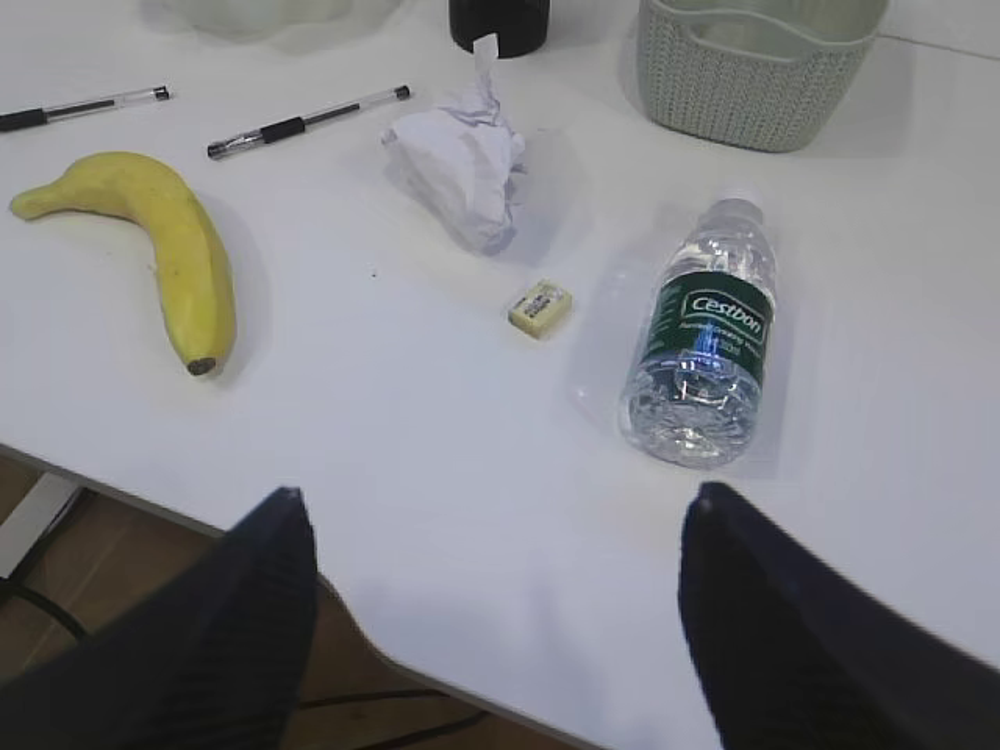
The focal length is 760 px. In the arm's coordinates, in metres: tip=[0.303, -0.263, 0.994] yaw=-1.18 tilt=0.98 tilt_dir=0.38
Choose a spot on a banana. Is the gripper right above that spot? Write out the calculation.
Banana: pixel (116, 183)
Where the gripper would land: (479, 702)
Gap right in the picture ≈ -0.213 m
Gap up in the picture ≈ 0.281 m
Picture right, in the arm's axes = (cos(yaw), sin(yaw)) = (cos(-1.18), sin(-1.18)) = (0.381, -0.925)
Picture up, in the arm's axes = (-sin(yaw), cos(yaw)) = (0.925, 0.381)
Move = gap right × picture right + gap up × picture up = -0.213 × (0.381, -0.925) + 0.281 × (0.925, 0.381) = (0.179, 0.304) m
New position = tip + move = (0.303, -0.263) + (0.179, 0.304) = (0.482, 0.041) m
Length of the move = √(0.179² + 0.304²) = 0.353 m
Lined up (within 0.02 m)? 0.353 ≥ 0.02, so no
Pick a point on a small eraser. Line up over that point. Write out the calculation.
Small eraser: pixel (547, 303)
Where the gripper would land: (479, 702)
Gap right in the picture ≈ 0.038 m
Gap up in the picture ≈ 0.204 m
Picture right, in the arm's axes = (cos(yaw), sin(yaw)) = (cos(-1.18), sin(-1.18)) = (0.381, -0.925)
Picture up, in the arm's axes = (-sin(yaw), cos(yaw)) = (0.925, 0.381)
Move = gap right × picture right + gap up × picture up = 0.038 × (0.381, -0.925) + 0.204 × (0.925, 0.381) = (0.203, 0.043) m
New position = tip + move = (0.303, -0.263) + (0.203, 0.043) = (0.506, -0.220) m
Length of the move = √(0.203² + 0.043²) = 0.208 m
Lined up already (within 0.02 m)? 0.208 ≥ 0.02, so no
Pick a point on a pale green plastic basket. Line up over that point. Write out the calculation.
Pale green plastic basket: pixel (752, 74)
Where the gripper would land: (479, 702)
Gap right in the picture ≈ 0.171 m
Gap up in the picture ≈ 0.355 m
Picture right, in the arm's axes = (cos(yaw), sin(yaw)) = (cos(-1.18), sin(-1.18)) = (0.381, -0.925)
Picture up, in the arm's axes = (-sin(yaw), cos(yaw)) = (0.925, 0.381)
Move = gap right × picture right + gap up × picture up = 0.171 × (0.381, -0.925) + 0.355 × (0.925, 0.381) = (0.394, -0.023) m
New position = tip + move = (0.303, -0.263) + (0.394, -0.023) = (0.697, -0.286) m
Length of the move = √(0.394² + (-0.023)²) = 0.395 m
Lined up already (within 0.02 m)? 0.395 ≥ 0.02, so no
